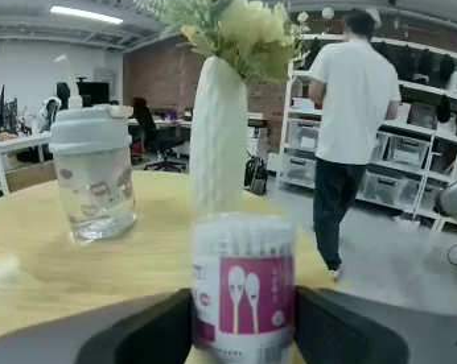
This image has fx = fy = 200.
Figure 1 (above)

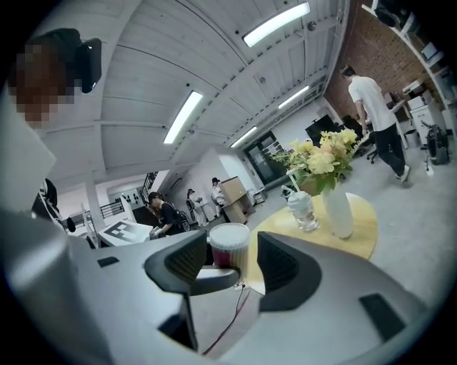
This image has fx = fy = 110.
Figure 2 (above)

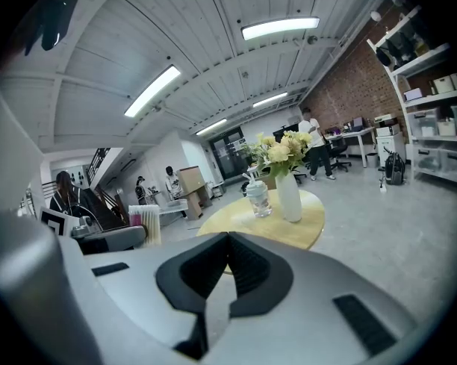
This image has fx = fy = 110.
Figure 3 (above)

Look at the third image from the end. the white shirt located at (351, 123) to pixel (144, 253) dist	106.7 centimetres
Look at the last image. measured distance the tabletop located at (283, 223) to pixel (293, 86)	453.8 centimetres
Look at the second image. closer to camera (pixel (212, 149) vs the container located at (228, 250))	the container located at (228, 250)
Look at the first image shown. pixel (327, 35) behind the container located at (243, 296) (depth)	163.2 centimetres
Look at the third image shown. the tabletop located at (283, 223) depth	37.0 centimetres
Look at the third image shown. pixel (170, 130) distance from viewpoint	330.2 centimetres
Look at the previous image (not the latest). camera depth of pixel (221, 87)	177.0 centimetres
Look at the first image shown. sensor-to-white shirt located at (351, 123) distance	89.2 centimetres
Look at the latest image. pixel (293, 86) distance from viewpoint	273.1 centimetres
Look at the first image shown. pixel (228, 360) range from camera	6.6 centimetres
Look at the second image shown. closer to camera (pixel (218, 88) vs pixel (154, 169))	pixel (218, 88)
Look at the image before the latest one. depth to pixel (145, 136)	183.0 centimetres
